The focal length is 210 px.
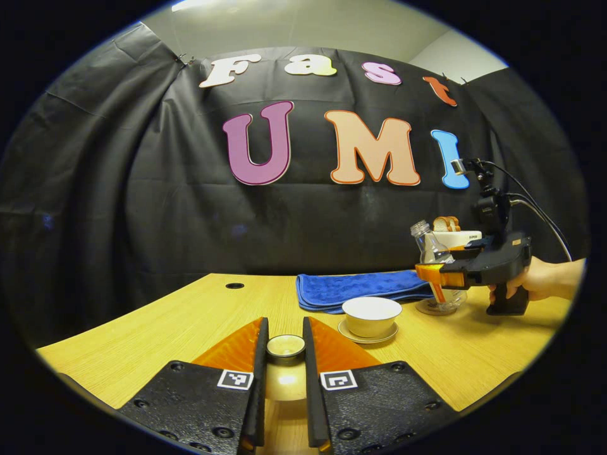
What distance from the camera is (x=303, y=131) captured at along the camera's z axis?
62.3cm

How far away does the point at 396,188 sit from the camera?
0.64 metres

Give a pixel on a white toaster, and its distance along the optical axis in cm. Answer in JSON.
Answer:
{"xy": [454, 235], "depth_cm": 44.1}

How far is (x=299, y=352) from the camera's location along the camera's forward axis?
95mm

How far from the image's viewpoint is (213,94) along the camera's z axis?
0.61 meters

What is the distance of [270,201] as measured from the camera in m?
0.64

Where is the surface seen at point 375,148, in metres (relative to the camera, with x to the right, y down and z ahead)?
(0.257, -0.313, 0.626)

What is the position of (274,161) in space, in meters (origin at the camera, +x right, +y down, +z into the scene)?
(-0.089, -0.235, 0.596)

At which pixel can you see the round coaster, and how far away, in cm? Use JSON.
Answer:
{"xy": [436, 311], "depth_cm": 28.8}

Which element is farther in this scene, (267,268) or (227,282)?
(267,268)

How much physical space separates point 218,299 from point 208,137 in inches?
24.59

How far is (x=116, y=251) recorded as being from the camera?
1.397 ft

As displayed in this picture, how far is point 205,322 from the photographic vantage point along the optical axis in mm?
279

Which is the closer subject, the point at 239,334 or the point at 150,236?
the point at 239,334

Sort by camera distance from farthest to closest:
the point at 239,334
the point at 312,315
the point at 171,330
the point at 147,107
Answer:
the point at 147,107 > the point at 312,315 > the point at 171,330 > the point at 239,334

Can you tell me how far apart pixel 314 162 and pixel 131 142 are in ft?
2.13

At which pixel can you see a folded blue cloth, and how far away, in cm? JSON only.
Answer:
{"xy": [353, 287], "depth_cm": 42.3}

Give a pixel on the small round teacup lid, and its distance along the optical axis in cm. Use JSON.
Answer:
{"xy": [286, 345], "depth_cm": 10.2}

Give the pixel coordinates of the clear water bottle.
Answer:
[428, 242]

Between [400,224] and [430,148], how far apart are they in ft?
1.28

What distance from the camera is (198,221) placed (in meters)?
0.63

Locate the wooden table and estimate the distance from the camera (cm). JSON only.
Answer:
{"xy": [167, 328], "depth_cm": 23.0}

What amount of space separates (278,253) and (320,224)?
175mm
